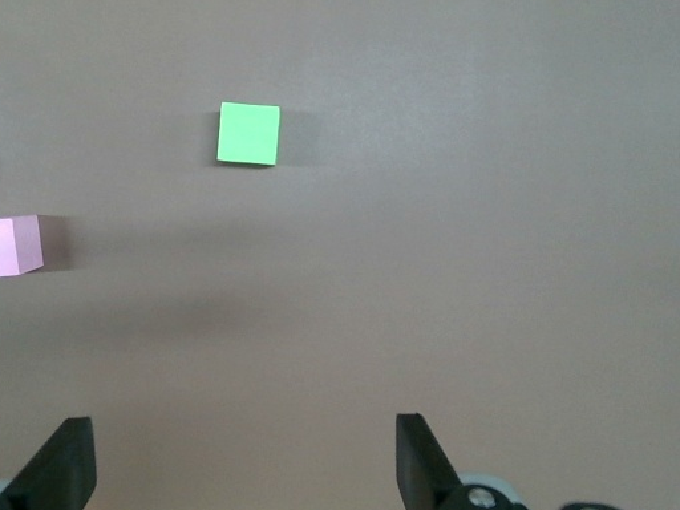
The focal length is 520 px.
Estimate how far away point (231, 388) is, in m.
0.635
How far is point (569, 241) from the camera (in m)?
0.612
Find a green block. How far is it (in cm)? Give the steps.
Pixel: (250, 134)
Endpoints: (217, 132), (278, 136)
Apparent size = sqrt((278 - 217)^2 + (136 - 132)^2) = 61 px
Actual size: about 6.4 cm
Depth = focal length * actual size / apparent size = 520 * 6.4 / 61 = 54.6 cm
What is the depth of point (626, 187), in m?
0.604
